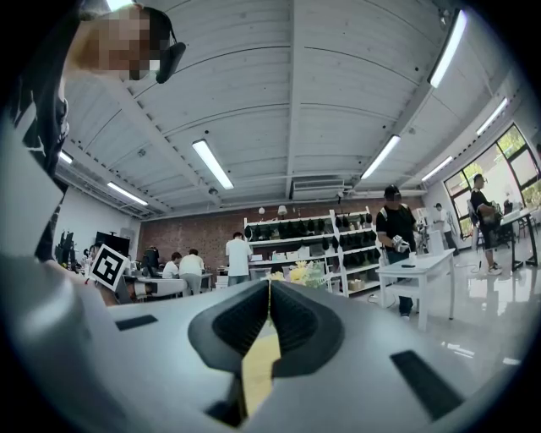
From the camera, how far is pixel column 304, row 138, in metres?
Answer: 1.945 metres
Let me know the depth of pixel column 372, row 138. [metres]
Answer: 1.825 metres
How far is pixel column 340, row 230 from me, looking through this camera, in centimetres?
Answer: 269.1 centimetres
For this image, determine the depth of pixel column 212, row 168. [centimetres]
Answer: 192.3 centimetres
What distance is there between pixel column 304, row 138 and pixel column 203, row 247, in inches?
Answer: 142.8 inches
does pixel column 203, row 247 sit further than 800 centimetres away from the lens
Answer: no
